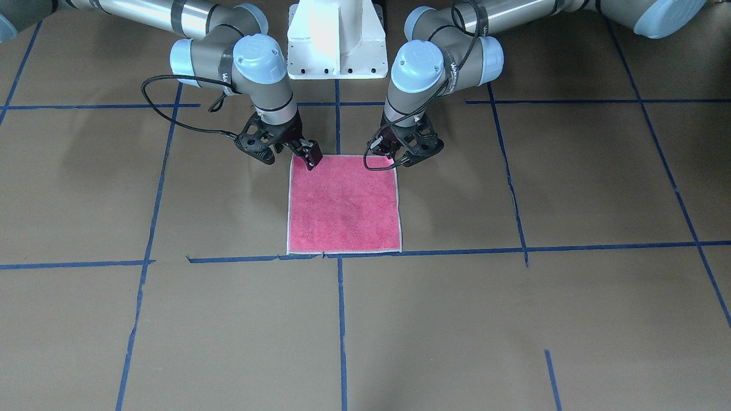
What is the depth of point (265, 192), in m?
0.89
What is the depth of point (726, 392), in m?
0.75
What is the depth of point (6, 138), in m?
0.91
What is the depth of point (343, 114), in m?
0.98
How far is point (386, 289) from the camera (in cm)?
81.1
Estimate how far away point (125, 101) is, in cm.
97.0
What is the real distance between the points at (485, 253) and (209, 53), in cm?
64.9
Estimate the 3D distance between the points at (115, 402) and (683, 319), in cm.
110.6
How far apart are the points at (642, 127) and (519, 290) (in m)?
0.57
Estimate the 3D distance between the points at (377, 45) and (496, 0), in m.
0.39
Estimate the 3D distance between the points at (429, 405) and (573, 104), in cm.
80.9
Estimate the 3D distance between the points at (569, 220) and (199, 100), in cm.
91.8
